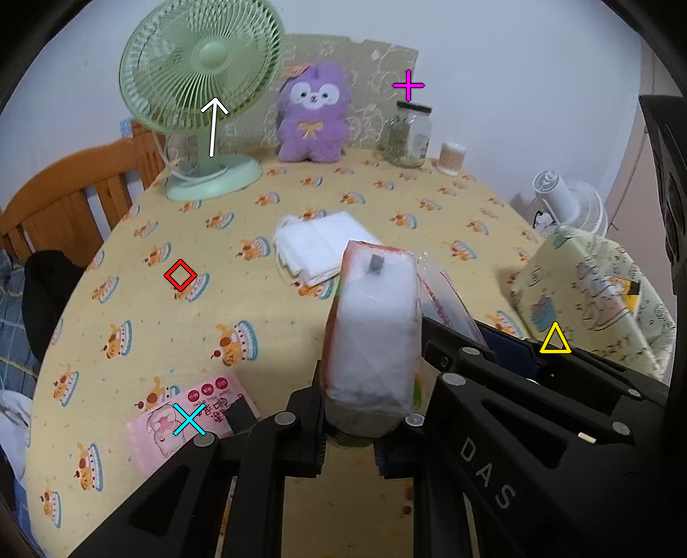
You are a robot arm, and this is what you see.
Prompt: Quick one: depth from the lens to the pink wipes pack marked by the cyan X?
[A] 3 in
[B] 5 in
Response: B

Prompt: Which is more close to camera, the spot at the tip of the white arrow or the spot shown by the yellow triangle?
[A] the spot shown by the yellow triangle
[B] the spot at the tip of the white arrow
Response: A

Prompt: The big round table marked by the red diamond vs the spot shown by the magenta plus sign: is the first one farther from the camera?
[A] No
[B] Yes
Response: A

